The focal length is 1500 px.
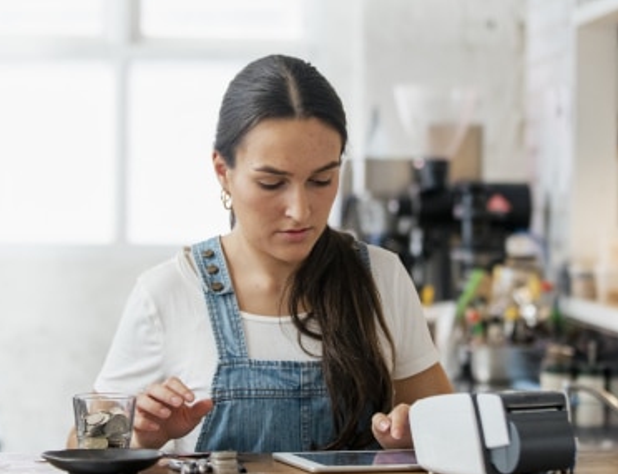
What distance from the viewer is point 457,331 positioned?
483cm

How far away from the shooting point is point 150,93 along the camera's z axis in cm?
704

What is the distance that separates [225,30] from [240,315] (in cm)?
466

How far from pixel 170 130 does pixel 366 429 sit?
181 inches

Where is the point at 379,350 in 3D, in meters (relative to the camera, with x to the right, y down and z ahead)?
(0.12, 0.20, 2.61)

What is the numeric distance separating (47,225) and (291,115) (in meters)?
4.67

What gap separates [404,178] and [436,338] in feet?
3.71

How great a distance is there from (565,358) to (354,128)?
2.52 meters

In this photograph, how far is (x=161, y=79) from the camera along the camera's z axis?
7.05m

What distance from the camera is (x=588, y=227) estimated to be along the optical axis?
4936 mm

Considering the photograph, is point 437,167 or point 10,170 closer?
point 437,167

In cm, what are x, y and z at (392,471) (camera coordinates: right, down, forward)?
(12, 35, 223)

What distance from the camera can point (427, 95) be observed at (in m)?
6.34

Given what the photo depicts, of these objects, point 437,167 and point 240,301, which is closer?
point 240,301

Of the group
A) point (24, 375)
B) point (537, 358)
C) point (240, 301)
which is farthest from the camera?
point (24, 375)

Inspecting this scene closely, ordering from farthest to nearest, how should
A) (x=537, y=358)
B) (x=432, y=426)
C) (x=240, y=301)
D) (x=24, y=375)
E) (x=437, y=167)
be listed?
(x=24, y=375) > (x=437, y=167) > (x=537, y=358) > (x=240, y=301) > (x=432, y=426)

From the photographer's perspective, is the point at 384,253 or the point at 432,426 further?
the point at 384,253

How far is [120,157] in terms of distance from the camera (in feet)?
22.8

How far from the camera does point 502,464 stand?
2094 millimetres

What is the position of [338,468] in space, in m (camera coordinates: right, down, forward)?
(0.04, 0.34, 2.21)

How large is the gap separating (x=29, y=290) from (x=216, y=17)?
1.56m

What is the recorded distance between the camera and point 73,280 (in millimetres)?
6934

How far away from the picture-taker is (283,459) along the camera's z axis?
230cm
